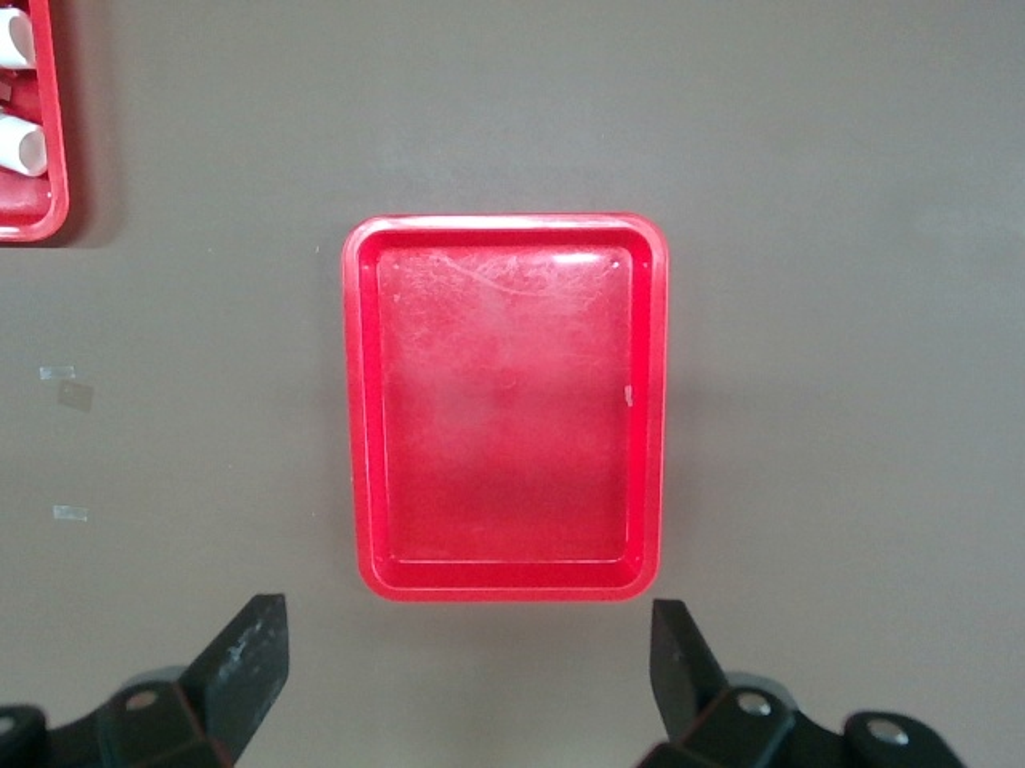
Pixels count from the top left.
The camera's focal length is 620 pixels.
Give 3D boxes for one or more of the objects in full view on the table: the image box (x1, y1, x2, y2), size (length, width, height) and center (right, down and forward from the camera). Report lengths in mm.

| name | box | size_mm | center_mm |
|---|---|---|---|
| red plastic tray | [343, 214, 668, 600] | [328, 265, 30] | [-5, 25, 540] |

